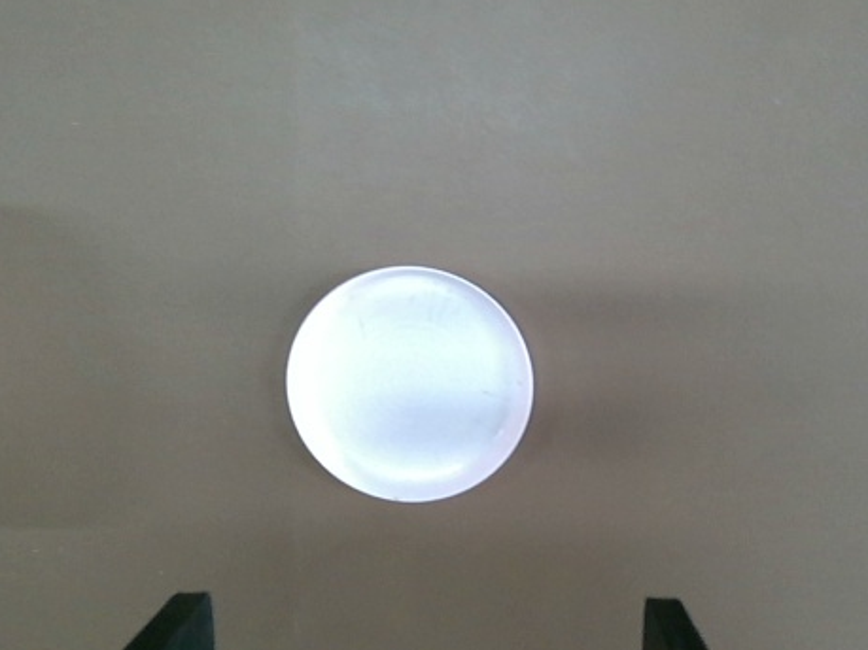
<question>How far is the pale pink plate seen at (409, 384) displaced sideways from the gripper fingers (cm)?</question>
<answer>left: 4.4</answer>
<question>Does the TCP fall short of the pale pink plate after 80 cm along its heading?</question>
<answer>no</answer>
